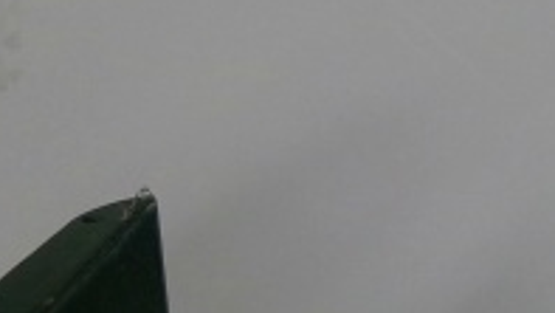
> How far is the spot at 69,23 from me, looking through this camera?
The depth is 25.5cm.
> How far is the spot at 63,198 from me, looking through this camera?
The depth is 19.6cm.
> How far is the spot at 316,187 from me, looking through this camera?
The depth is 17.9cm.
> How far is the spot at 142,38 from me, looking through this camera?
The depth is 24.0cm.
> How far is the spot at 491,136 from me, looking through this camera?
The depth is 17.9cm.
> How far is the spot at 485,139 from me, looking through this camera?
The depth is 17.9cm.
